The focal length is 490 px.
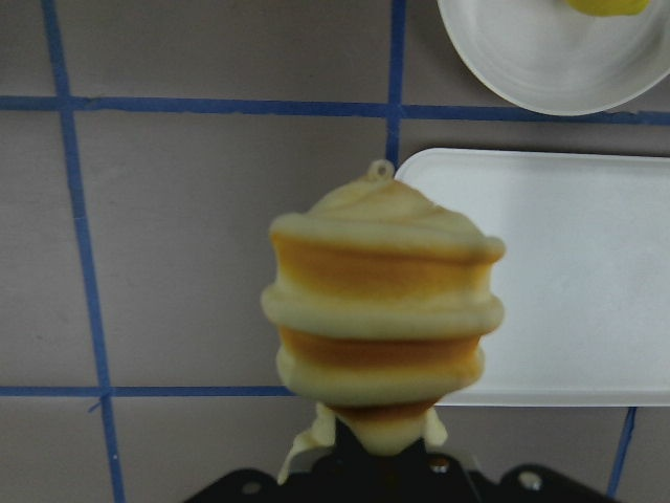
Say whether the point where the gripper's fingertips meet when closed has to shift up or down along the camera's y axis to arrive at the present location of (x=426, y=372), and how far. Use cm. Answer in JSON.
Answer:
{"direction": "up", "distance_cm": 2.6}

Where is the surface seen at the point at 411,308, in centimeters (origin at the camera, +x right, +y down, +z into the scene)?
(1.9, 1.5, 12.5)

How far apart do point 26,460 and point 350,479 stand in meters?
0.463

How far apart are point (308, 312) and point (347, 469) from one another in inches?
1.49

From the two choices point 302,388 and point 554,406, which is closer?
point 302,388

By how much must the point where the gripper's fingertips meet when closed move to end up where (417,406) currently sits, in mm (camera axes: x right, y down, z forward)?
(10, -15, -27)

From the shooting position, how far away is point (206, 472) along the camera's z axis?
0.456 metres

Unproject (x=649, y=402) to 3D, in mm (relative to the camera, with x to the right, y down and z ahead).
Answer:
(290, 141, 450)

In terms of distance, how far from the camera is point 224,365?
0.422 m

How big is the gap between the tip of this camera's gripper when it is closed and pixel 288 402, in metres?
0.293

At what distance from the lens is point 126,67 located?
34.4 cm

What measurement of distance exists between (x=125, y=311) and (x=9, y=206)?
0.117 m

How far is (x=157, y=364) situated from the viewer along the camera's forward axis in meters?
0.419

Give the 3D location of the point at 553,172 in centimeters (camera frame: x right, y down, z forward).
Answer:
(16.9, -6.2, 38.0)

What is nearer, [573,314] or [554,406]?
[573,314]

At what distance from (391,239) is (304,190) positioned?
0.262 m

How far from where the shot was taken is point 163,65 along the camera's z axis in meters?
0.344

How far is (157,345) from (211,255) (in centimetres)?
9.5

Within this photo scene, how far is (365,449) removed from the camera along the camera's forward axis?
129 mm

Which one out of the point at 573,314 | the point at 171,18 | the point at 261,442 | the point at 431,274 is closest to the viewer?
the point at 431,274

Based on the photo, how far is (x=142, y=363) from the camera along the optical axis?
1.370ft

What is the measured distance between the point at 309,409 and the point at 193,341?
4.74 inches

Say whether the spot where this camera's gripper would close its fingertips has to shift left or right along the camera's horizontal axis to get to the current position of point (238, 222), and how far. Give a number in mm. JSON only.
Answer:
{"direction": "left", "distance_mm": 90}

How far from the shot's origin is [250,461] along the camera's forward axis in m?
0.455

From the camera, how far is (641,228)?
1.305 feet

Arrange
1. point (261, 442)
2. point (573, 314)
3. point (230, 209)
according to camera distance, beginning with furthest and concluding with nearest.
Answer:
point (261, 442)
point (573, 314)
point (230, 209)

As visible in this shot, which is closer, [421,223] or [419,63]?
[421,223]
